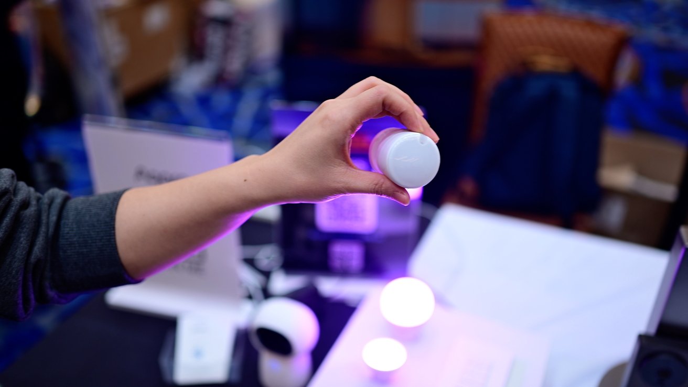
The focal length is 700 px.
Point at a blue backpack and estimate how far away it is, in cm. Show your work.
Pixel: (540, 145)
Endpoints: (520, 210), (564, 72)
Size in pixels = √((564 − 520)² + (210 − 72)²) = 145 px
Actual size ≈ 42.0 cm
Distance from the camera = focal length × actual size ÷ size in pixels = 700 × 42.0 ÷ 145 = 202.8 cm
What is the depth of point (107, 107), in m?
1.918
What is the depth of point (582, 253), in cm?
150.2
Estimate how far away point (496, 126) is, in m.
2.051
